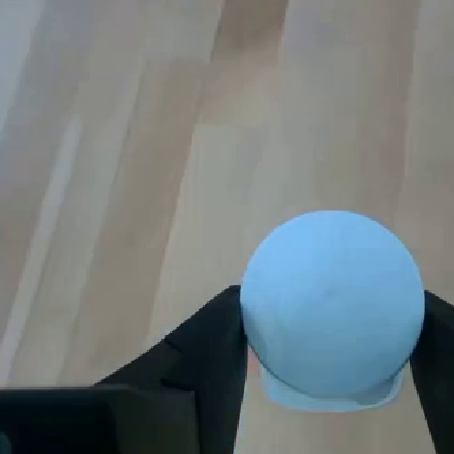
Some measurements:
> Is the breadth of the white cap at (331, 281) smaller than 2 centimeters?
nope
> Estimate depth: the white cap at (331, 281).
~9.1 centimeters
